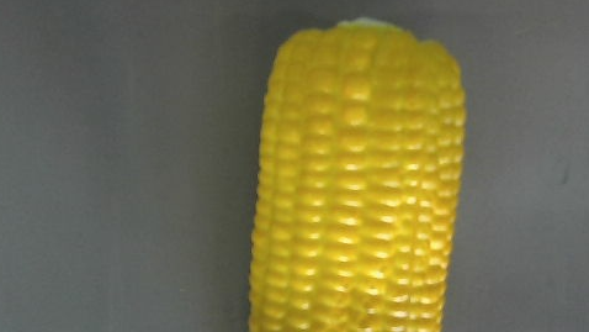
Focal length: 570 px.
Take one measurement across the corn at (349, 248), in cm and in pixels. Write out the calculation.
Physical span ≈ 4.8 cm
Edge pixels: (253, 240), (447, 257)
Apparent span = √((447 − 253)² + (257 − 240)²) = 195 px
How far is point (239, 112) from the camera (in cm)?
17.2
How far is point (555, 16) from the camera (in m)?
0.171
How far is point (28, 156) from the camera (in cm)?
17.1
